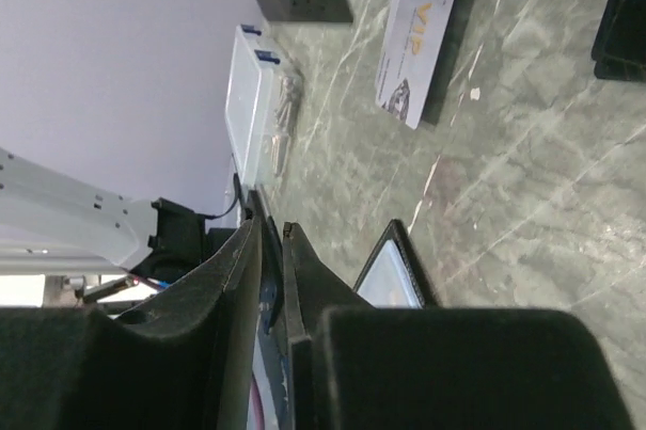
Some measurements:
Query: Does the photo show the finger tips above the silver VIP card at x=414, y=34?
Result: no
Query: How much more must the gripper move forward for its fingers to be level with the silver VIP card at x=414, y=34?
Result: 14 cm
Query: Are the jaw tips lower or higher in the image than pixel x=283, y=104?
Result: lower
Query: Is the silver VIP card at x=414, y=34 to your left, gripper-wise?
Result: no
